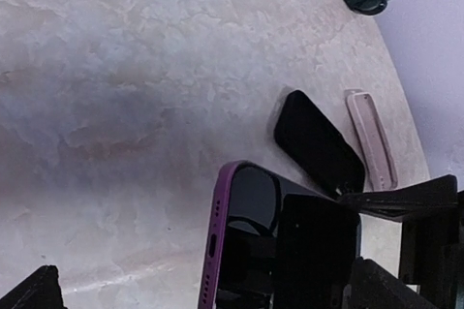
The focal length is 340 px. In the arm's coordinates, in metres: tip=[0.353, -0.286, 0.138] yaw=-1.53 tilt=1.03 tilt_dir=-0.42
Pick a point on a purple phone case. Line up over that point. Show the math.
Purple phone case: at (225, 176)
Spot straight below the gripper: (82, 269)
Error right in the picture ~ 0.015 m
Error up in the picture ~ 0.037 m
Picture right, in the arm's axes = (cos(yaw), sin(yaw)) = (cos(-1.53), sin(-1.53)) = (0.041, -0.999)
Picture up, in the arm's axes = (-sin(yaw), cos(yaw)) = (0.999, 0.041)
Move = error right * picture right + error up * picture up = 0.015 * (0.041, -0.999) + 0.037 * (0.999, 0.041) = (0.038, -0.013) m
New position = tip + move = (0.353, -0.286) + (0.038, -0.013) = (0.391, -0.299) m
Length of the move = sqrt(0.038**2 + (-0.013)**2) = 0.040 m
Lined up already (within 0.02 m)? 0.040 >= 0.02, so no
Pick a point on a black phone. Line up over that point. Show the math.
Black phone: at (307, 136)
Spot straight below the gripper: (82, 269)
Error right in the picture ~ 0.220 m
Error up in the picture ~ 0.129 m
Picture right, in the arm's axes = (cos(yaw), sin(yaw)) = (cos(-1.53), sin(-1.53)) = (0.041, -0.999)
Picture up, in the arm's axes = (-sin(yaw), cos(yaw)) = (0.999, 0.041)
Move = error right * picture right + error up * picture up = 0.220 * (0.041, -0.999) + 0.129 * (0.999, 0.041) = (0.138, -0.214) m
New position = tip + move = (0.353, -0.286) + (0.138, -0.214) = (0.491, -0.500) m
Length of the move = sqrt(0.138**2 + (-0.214)**2) = 0.255 m
Lined up already (within 0.02 m)? 0.255 >= 0.02, so no
